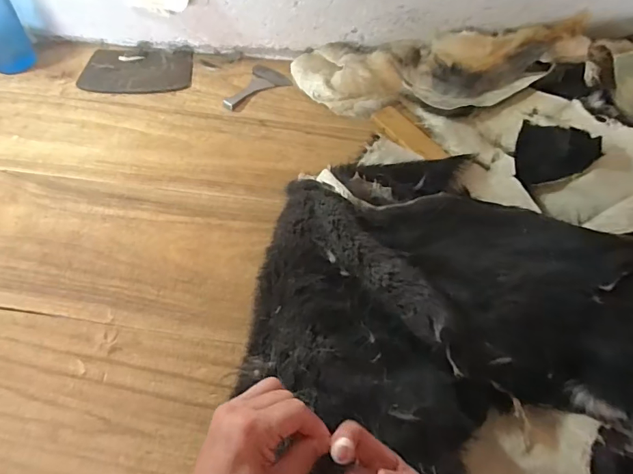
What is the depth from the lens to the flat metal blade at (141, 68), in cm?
85.0
